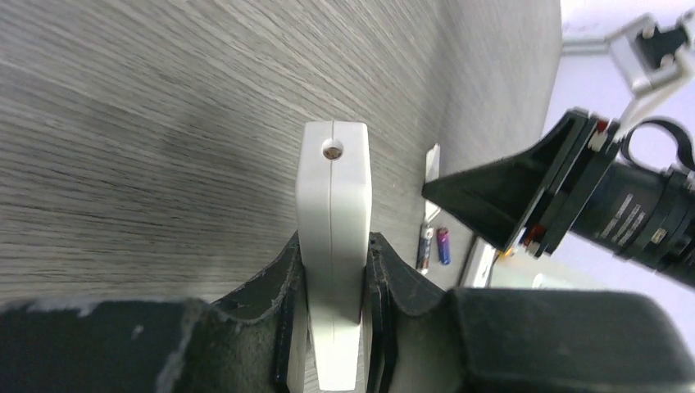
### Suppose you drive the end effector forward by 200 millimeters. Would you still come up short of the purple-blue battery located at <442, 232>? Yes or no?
No

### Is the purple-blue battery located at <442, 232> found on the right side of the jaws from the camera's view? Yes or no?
Yes

